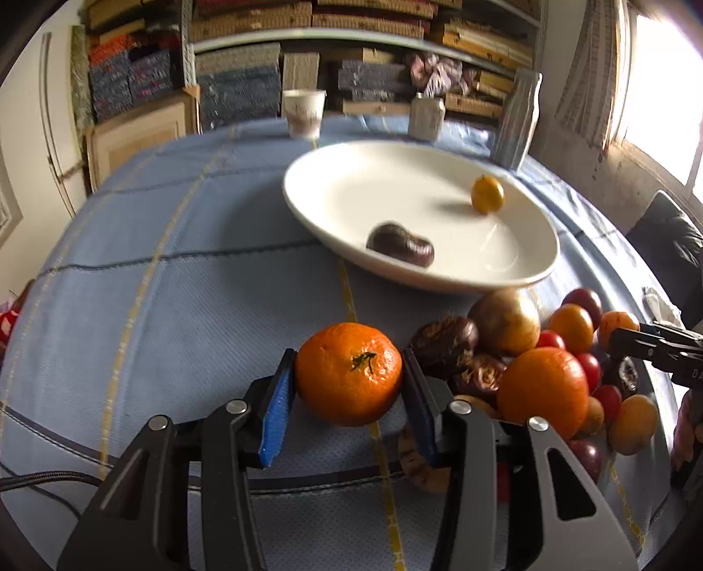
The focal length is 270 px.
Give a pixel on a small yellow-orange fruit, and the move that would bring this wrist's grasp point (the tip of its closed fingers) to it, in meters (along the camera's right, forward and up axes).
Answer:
[487,194], offset (0.143, 0.108, 0.132)

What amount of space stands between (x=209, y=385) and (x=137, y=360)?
59 millimetres

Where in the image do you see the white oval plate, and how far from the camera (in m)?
(352, 176), 0.278 m

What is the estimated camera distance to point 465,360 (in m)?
0.114

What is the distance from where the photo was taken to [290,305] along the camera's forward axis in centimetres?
16.9

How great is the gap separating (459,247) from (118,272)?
0.301 m

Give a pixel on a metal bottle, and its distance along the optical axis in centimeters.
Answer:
(515, 121), 35.0 centimeters

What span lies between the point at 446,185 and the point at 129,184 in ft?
1.496

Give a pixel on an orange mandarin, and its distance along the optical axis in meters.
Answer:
(349, 374), 0.099 meters

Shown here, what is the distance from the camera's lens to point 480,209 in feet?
0.834

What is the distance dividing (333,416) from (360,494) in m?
0.044

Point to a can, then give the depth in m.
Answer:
[425, 117], 0.409 m

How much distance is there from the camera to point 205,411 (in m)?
0.117

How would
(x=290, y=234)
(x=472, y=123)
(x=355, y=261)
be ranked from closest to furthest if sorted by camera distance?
1. (x=355, y=261)
2. (x=290, y=234)
3. (x=472, y=123)

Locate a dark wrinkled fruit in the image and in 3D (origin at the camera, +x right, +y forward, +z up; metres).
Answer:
[400, 245], at (0.032, 0.159, 0.027)

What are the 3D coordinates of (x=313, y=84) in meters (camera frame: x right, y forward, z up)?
(-0.164, 1.006, 0.973)

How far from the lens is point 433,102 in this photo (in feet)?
1.273

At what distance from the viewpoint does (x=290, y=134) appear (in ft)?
1.346

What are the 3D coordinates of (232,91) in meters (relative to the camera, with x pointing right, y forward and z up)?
(-0.531, 0.912, 0.911)

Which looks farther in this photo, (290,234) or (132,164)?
(132,164)

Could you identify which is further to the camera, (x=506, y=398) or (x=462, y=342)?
(x=462, y=342)

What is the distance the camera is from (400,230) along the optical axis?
0.556 ft

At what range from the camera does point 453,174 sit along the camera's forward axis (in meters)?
0.300
